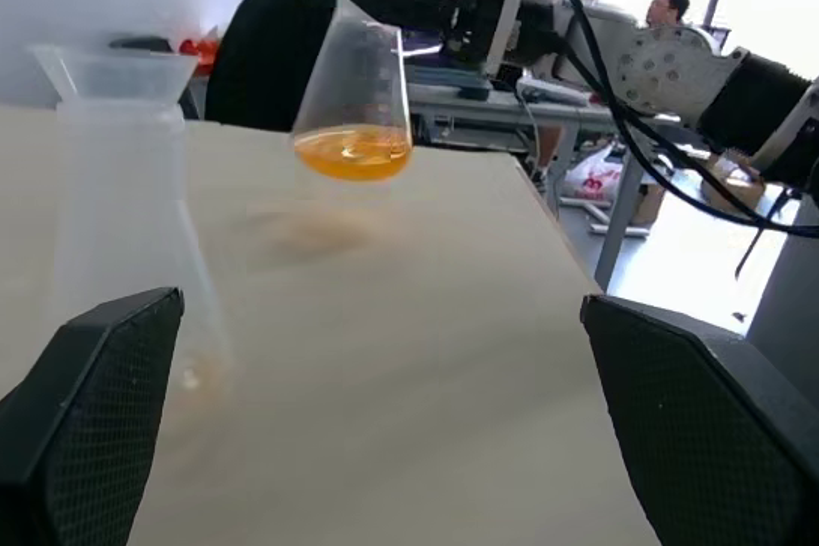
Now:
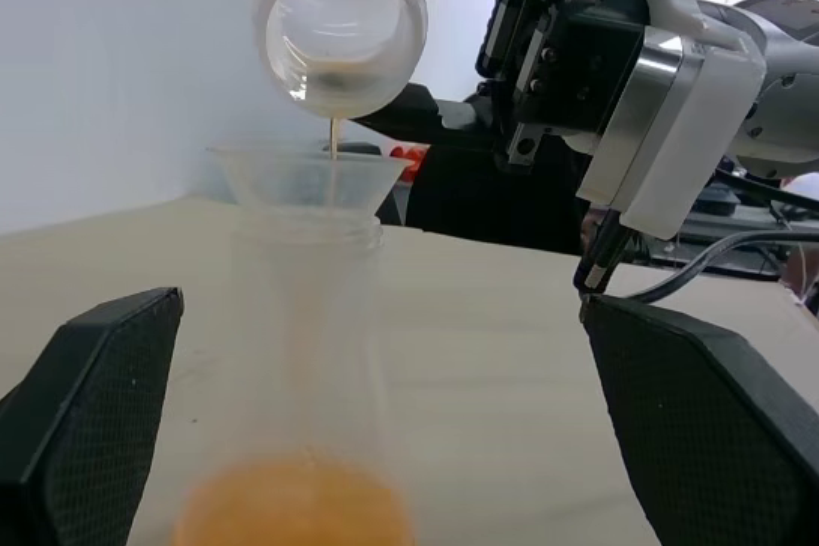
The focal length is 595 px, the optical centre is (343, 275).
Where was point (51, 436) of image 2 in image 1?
on the gripper
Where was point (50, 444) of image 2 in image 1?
on the gripper
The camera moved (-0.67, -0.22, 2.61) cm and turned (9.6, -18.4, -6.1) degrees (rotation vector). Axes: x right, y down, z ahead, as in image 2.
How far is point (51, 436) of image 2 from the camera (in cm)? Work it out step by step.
Match in image 1: it moves with the camera, so can't triangulate
Estimated depth: about 5.9 cm
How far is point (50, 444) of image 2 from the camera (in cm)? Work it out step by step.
Match in image 1: it moves with the camera, so can't triangulate
Estimated depth: about 5.9 cm
